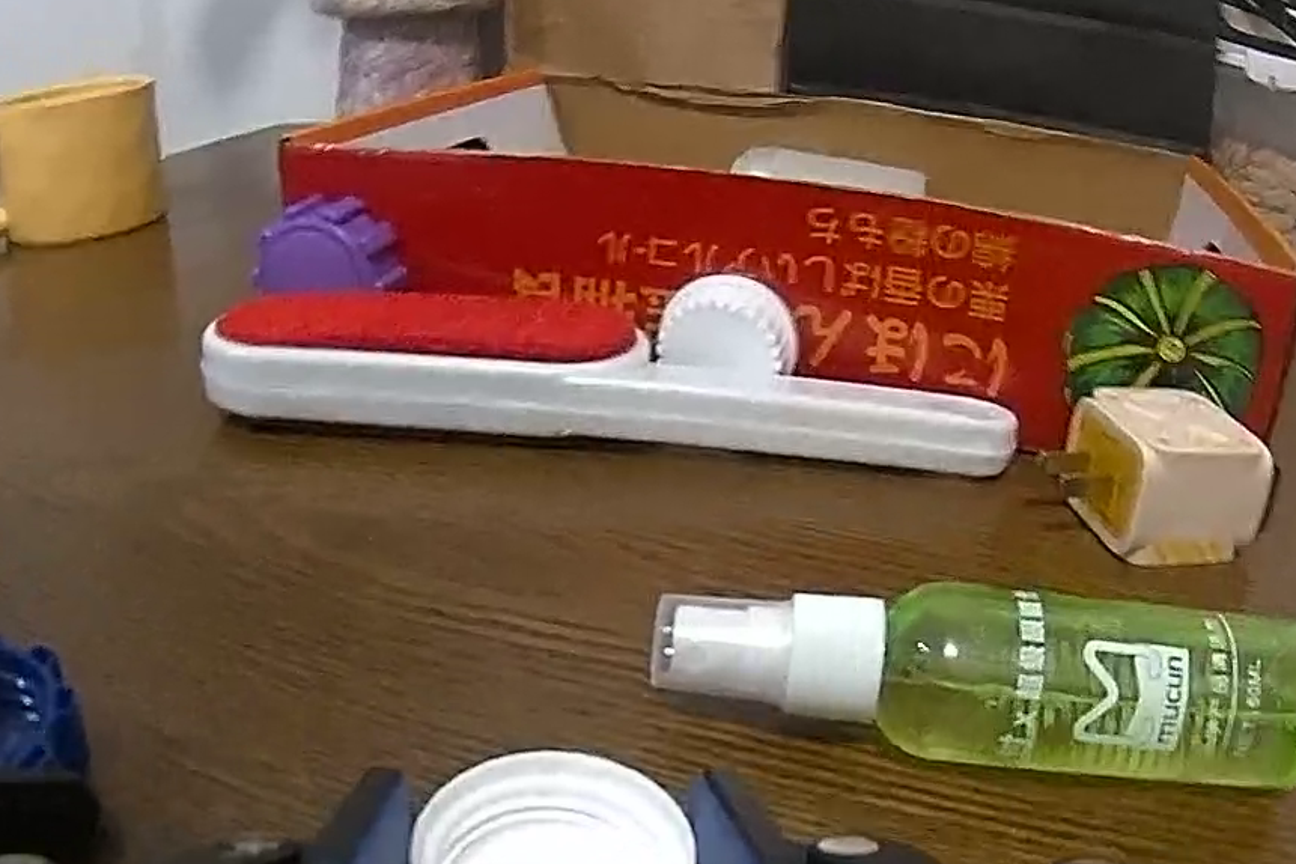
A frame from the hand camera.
**If they were exactly equal in size, which would fill more of the frame: the purple toothed disc or the white cap @ [815, 651]?**
The white cap

**Sweeping a ruler's edge top-to-bottom across the picture, which object does it meet first, the white cap @ [815, 651] or the purple toothed disc?**
The purple toothed disc

**Would pushing the white cap @ [815, 651] toward the purple toothed disc send it rightward in this image?**
No

**To make 'the purple toothed disc is ___ the camera than the white cap @ [815, 651]' false, which would you put in the blank, farther from or closer to?**
Closer to

**If y grows downward from the top of the photo, does the purple toothed disc have a bigger y than the white cap @ [815, 651]?**
No

**Suppose the picture is reflected across a vertical line. Would the purple toothed disc then sit to the left or right of the white cap @ [815, 651]?**
Right

